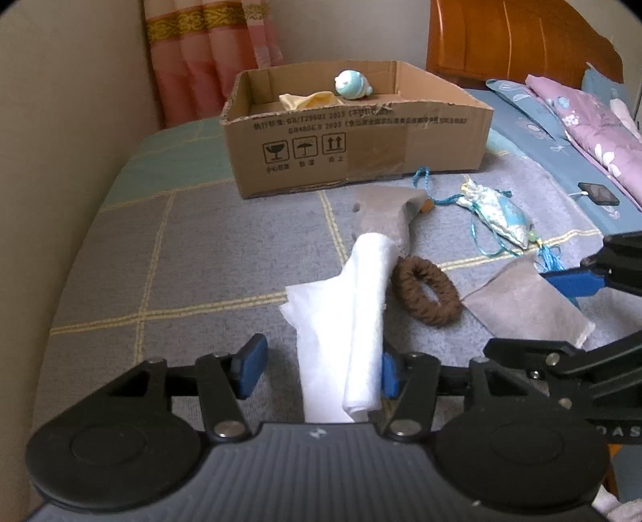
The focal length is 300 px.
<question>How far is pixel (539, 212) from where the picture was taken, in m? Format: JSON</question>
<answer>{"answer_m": 0.24}</answer>
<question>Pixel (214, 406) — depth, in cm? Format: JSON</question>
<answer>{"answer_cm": 7}</answer>
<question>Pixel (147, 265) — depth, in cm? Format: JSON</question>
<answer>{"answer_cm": 22}</answer>
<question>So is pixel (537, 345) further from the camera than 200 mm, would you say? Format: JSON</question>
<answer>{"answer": false}</answer>
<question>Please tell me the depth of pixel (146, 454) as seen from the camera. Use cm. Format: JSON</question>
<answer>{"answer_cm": 5}</answer>
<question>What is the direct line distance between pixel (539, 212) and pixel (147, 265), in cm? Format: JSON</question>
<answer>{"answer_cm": 38}</answer>
